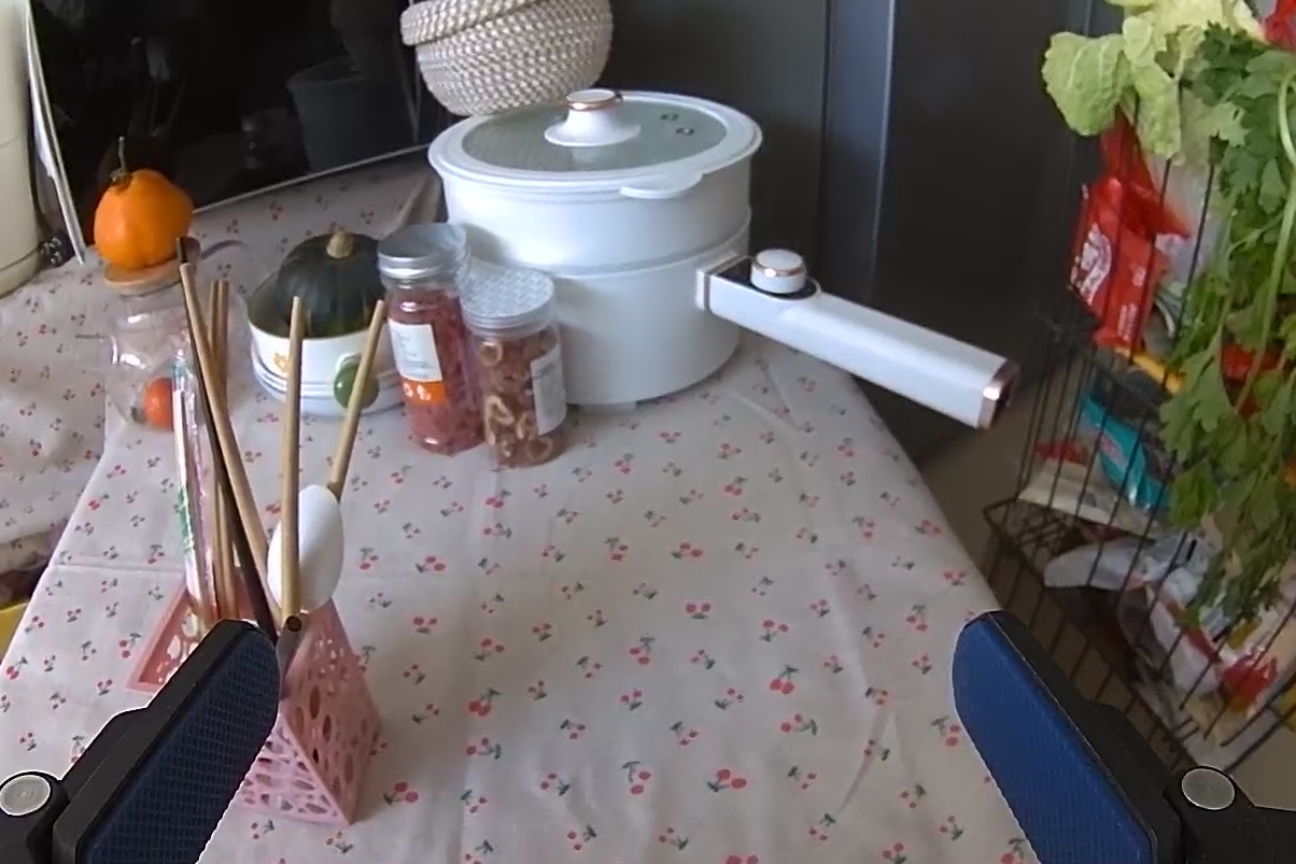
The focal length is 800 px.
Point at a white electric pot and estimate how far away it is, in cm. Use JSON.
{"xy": [620, 196], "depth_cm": 47.1}
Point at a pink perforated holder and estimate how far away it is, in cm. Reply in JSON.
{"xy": [309, 768], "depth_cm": 28.1}
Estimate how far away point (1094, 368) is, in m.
0.474
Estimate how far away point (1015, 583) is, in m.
0.580
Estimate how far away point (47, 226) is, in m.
0.639
